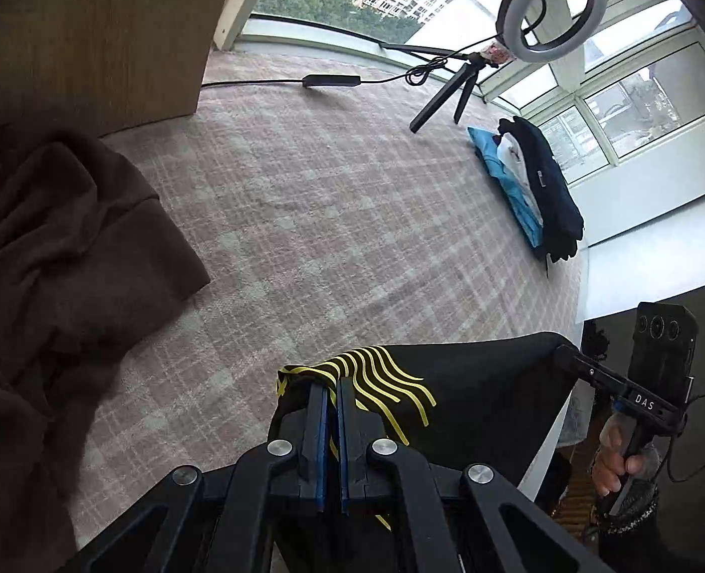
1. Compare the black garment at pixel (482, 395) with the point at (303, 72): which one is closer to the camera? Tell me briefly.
The black garment at pixel (482, 395) is the nearer one.
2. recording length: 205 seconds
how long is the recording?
the recording is 205 seconds long.
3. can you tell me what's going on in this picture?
a gripper is pinching some black fabric with yellow lines over a checked surface, with a brown cloth on the left, a small pile of clothes and a ring light on a tripod near the windows, and a person's hand holding another gripper device on the right.
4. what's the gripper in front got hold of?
it's gripping a black piece of fabric with yellow wavy lines on it.
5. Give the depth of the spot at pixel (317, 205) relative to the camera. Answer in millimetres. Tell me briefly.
Around 238 mm.
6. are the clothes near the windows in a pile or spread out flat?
they're folded up and piled together.
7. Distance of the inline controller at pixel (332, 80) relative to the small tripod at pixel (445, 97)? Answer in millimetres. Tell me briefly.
Around 195 mm.
